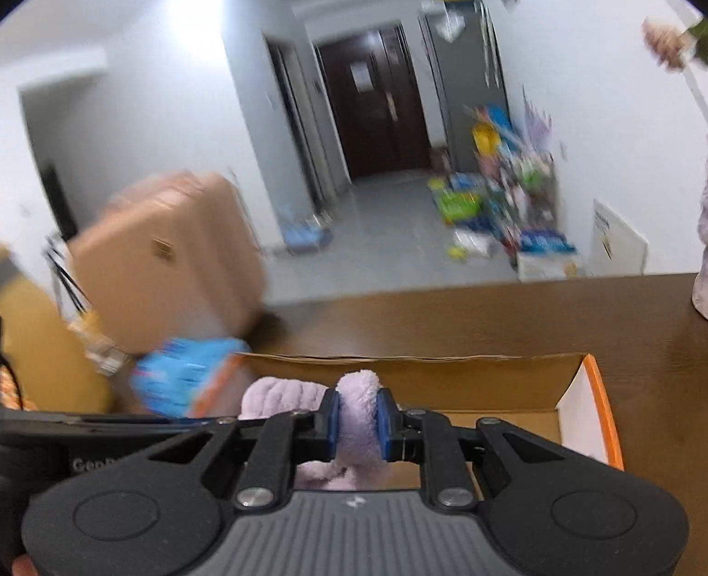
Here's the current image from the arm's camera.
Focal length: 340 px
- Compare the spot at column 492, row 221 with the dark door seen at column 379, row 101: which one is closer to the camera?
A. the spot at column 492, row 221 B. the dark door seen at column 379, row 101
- A
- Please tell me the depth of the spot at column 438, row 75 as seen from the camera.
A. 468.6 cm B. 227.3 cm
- B
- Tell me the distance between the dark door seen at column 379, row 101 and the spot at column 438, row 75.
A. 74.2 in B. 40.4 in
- A
